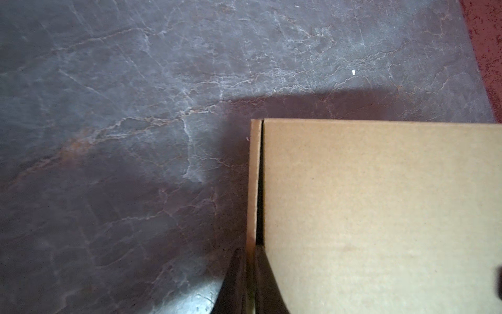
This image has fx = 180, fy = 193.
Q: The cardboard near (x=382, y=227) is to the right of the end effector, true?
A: Yes
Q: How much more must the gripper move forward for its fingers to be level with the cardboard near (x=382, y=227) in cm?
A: Approximately 2 cm.
